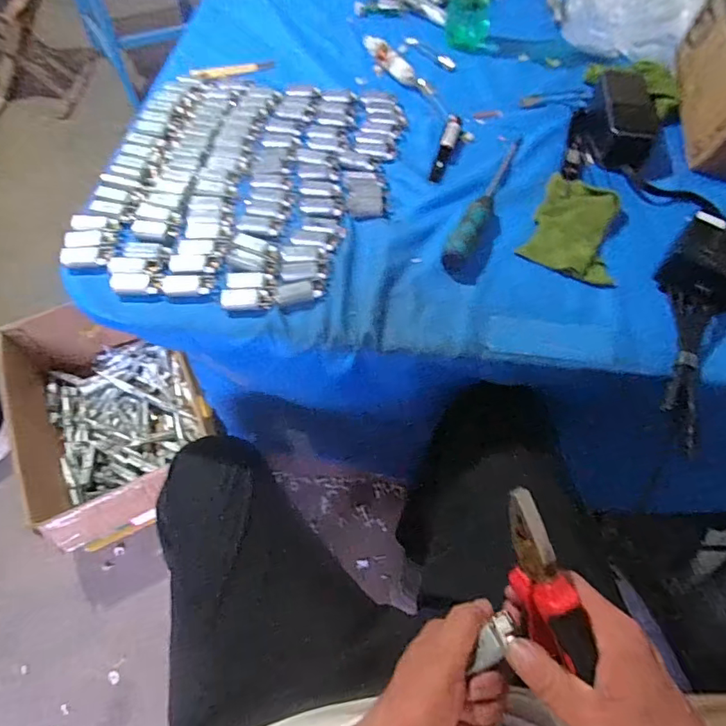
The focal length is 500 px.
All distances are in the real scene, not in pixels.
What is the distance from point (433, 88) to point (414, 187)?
0.667 feet

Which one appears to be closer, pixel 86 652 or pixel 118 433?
pixel 86 652

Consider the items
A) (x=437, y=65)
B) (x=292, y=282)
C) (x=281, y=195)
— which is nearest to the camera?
(x=292, y=282)

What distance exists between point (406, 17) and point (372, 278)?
51.1cm

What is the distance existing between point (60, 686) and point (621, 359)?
1012 mm

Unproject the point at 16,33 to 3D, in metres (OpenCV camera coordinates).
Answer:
(-1.020, -0.971, 1.465)

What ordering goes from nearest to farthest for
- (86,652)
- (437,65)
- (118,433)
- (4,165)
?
(437,65)
(86,652)
(118,433)
(4,165)

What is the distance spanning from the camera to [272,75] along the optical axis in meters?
0.67

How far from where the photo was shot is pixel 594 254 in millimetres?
509

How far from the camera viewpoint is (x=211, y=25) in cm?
73.2

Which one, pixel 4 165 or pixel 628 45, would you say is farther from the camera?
pixel 4 165

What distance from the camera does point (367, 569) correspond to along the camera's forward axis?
3.069ft

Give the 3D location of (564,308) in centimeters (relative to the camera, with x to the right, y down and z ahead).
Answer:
(19.9, -5.4, 49.3)

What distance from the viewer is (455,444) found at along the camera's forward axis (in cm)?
62.0

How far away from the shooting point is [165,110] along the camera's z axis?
0.61 m

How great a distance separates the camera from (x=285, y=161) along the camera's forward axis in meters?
0.57

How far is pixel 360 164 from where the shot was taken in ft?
1.88

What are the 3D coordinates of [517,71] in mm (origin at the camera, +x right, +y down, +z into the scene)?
(217, -408, 696)

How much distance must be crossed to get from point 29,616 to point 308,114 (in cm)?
96.6

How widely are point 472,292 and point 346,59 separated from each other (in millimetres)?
426

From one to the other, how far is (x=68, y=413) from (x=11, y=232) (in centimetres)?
70.7

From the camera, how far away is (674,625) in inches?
33.74

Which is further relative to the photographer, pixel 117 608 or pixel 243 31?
pixel 117 608
